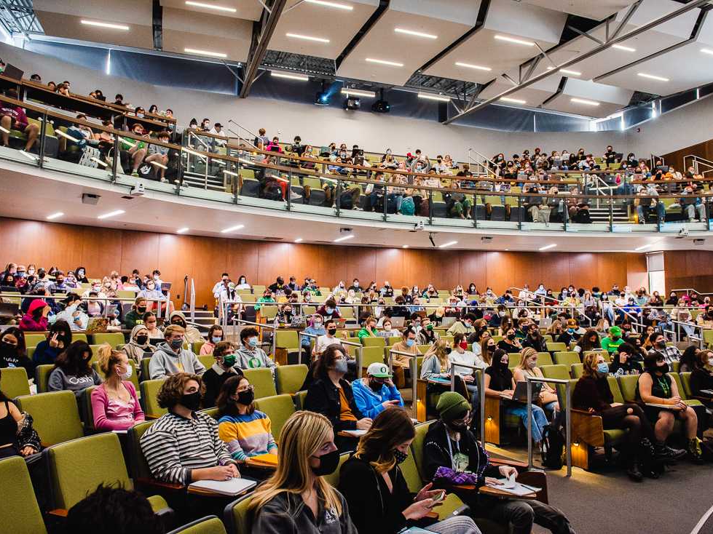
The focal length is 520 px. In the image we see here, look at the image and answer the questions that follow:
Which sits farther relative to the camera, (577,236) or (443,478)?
(577,236)

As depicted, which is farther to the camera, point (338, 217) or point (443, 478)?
point (338, 217)

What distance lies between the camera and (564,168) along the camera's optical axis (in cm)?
1884

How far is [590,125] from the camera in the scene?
2280 centimetres

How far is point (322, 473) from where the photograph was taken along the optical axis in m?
2.08

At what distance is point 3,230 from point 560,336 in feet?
41.1

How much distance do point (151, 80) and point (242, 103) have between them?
9.91 feet

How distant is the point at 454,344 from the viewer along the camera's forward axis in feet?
24.7

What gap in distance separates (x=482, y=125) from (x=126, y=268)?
15.2 m

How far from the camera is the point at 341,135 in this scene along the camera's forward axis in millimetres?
19821

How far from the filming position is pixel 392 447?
254cm

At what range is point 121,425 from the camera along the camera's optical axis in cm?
350

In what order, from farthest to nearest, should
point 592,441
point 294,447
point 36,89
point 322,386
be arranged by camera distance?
point 36,89 > point 592,441 > point 322,386 > point 294,447

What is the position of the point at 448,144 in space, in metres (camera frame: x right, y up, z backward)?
(3.77, 5.04, -21.28)

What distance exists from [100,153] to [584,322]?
33.4ft

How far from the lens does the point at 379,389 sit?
4.44 metres

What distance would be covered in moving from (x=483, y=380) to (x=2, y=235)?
12018 mm

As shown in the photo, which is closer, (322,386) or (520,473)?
(520,473)

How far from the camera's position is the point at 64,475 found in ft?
7.79

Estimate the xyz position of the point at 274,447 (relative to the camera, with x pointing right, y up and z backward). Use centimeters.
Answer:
(-53, -115, -333)

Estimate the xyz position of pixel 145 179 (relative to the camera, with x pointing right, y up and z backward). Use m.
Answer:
(-3.89, 1.62, -9.62)

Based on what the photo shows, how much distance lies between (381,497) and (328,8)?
1296 centimetres

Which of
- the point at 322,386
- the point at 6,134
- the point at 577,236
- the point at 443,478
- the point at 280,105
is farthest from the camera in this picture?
the point at 280,105
